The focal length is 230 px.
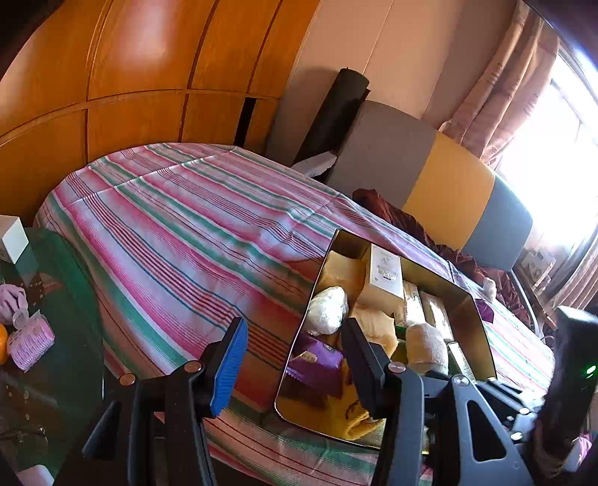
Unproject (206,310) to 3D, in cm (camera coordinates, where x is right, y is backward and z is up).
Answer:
(-8.8, -21.6, -5.0)

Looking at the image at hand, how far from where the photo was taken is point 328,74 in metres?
0.974

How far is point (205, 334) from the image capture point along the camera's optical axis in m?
0.196

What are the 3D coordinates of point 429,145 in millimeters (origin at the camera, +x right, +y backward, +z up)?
(614, -808, 524)

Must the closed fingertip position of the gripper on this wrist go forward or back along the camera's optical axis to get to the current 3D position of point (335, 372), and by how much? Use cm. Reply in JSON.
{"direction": "forward", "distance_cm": 4.0}

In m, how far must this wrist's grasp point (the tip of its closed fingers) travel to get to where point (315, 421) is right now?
0.105

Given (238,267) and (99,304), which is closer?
(99,304)

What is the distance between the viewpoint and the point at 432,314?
28.7 cm

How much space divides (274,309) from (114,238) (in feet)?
0.766

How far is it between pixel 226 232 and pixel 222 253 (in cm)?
4.6

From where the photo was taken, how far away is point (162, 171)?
403 mm

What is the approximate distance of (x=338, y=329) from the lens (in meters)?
0.217

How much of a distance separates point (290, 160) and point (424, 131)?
80.0 centimetres

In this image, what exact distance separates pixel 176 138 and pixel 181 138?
26 millimetres

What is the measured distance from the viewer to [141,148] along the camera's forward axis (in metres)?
0.466

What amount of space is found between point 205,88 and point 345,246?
78.8 centimetres

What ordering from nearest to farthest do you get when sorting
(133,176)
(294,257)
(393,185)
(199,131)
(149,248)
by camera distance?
(149,248) < (294,257) < (133,176) < (199,131) < (393,185)

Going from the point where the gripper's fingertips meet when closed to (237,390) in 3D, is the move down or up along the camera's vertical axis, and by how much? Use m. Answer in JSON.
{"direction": "down", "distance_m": 0.075}

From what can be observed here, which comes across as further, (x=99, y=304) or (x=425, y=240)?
(x=425, y=240)

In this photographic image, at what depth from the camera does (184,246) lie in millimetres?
274

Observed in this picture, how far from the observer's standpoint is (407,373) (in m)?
0.069

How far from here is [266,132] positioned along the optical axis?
118.9 centimetres

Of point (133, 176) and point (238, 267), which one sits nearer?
point (238, 267)

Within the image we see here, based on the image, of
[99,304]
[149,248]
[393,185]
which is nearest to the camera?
[99,304]

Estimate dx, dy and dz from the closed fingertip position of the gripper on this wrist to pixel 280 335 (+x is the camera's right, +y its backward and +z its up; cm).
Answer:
(-1.3, -9.6, -4.1)

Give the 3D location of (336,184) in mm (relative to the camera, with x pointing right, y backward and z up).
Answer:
(198, -1018, 359)

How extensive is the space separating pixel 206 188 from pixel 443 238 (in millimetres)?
1016
